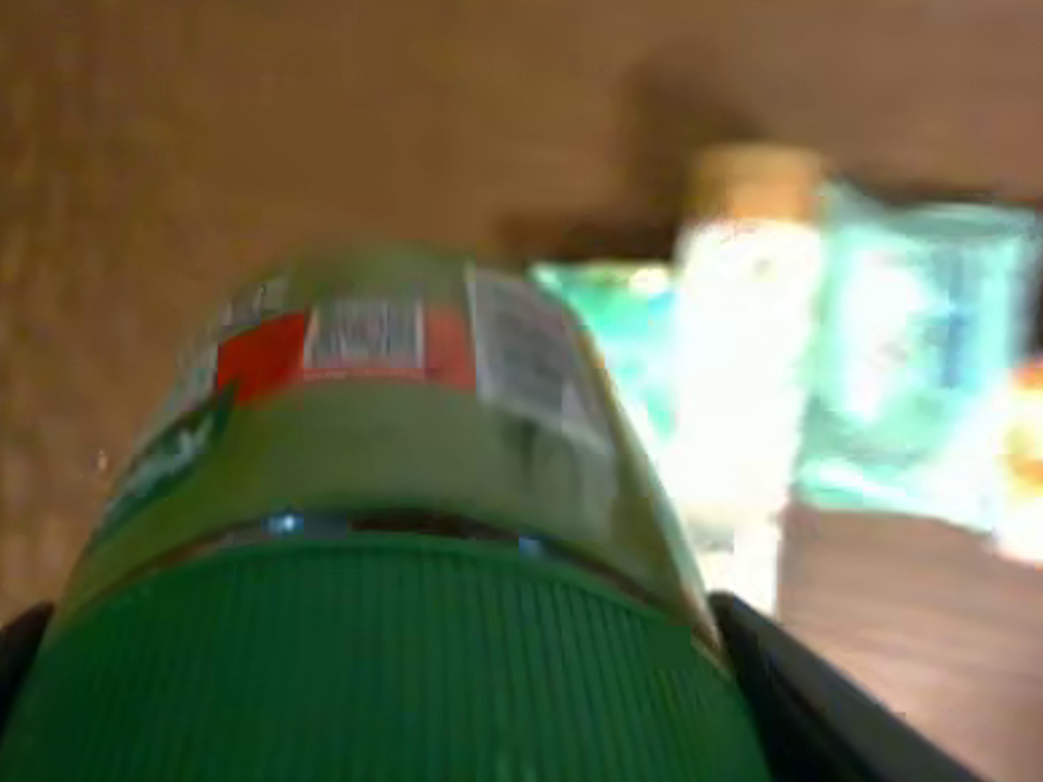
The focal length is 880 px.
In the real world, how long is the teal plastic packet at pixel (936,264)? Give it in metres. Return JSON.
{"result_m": 0.117}
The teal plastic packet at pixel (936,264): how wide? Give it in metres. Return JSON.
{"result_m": 0.071}
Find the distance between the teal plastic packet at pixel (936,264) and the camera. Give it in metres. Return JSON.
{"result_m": 0.317}
